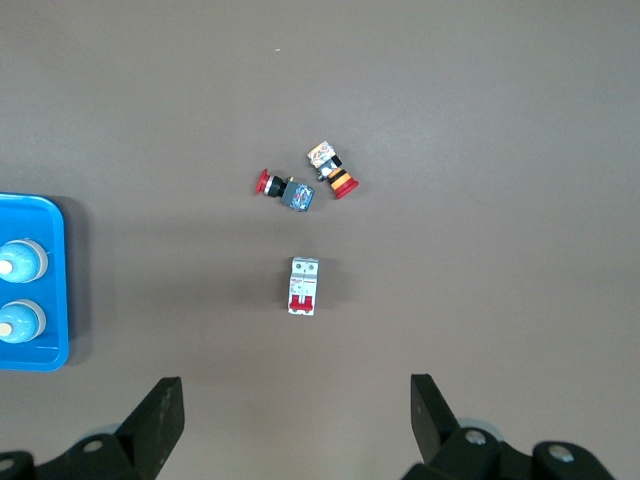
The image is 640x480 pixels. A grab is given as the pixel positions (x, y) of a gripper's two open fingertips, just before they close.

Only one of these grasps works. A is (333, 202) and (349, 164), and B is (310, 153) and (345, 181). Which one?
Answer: A

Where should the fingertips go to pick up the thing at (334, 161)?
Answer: [[311, 176], [355, 167]]

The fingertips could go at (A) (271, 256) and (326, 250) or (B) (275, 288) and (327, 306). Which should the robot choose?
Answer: B

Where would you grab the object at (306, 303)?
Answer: [[283, 279], [323, 283]]

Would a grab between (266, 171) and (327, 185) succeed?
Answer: No

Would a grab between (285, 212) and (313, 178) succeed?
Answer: Yes

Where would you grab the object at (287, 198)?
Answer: [[278, 206], [295, 171]]

